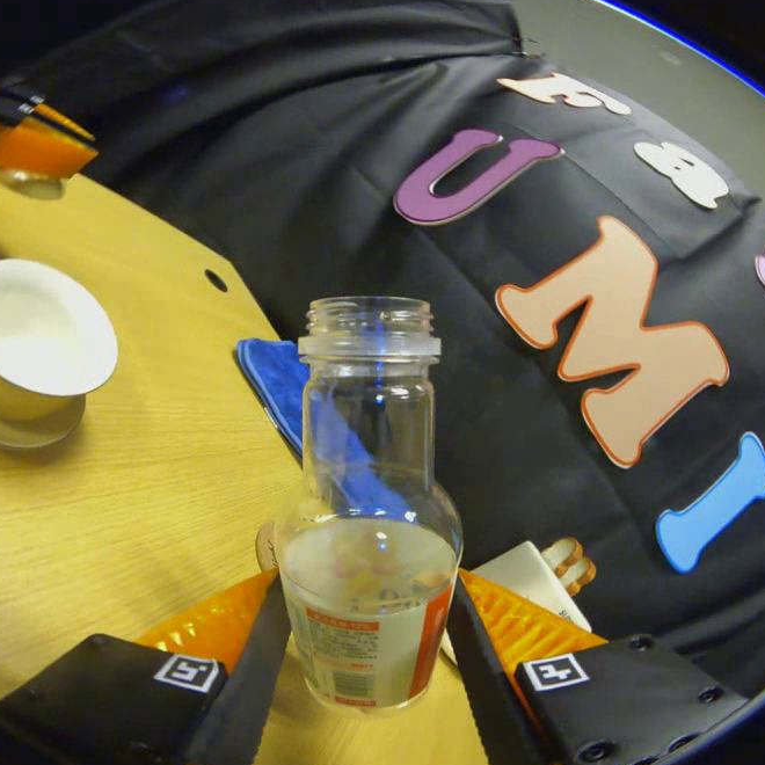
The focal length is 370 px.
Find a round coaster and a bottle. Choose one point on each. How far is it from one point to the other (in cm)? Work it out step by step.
Round coaster: at (62, 423), depth ≈ 16.7 cm
Bottle: at (365, 531), depth ≈ 9.1 cm
Gap across the image ≈ 18.9 cm
Depth gap = 16.7 - 9.1 = 7.6 cm
Distance = √(gap across the image² + depth gap²) = √(18.9² + 7.6²) = 20.4 cm
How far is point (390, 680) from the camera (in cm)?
9.5
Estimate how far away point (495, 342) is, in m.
0.539
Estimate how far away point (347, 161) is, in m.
0.634
